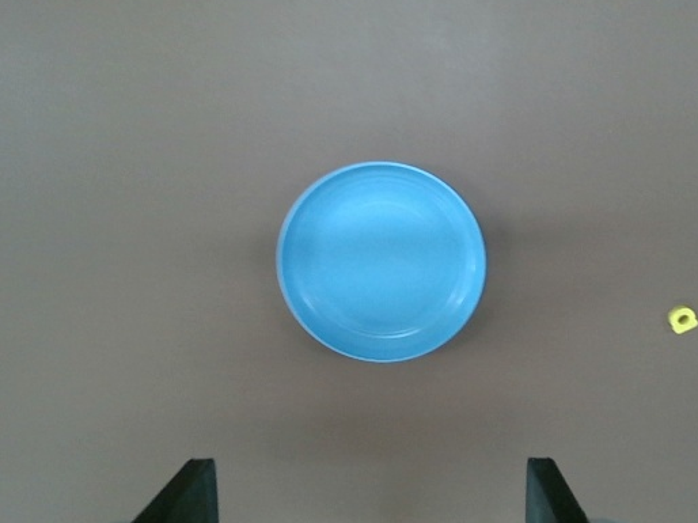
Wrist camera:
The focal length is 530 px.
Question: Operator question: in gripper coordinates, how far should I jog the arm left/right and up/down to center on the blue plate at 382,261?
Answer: 0.014 metres left, 0.040 metres up.

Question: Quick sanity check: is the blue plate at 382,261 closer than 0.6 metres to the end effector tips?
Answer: Yes.

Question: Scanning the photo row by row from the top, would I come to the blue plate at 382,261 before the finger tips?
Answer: Yes.

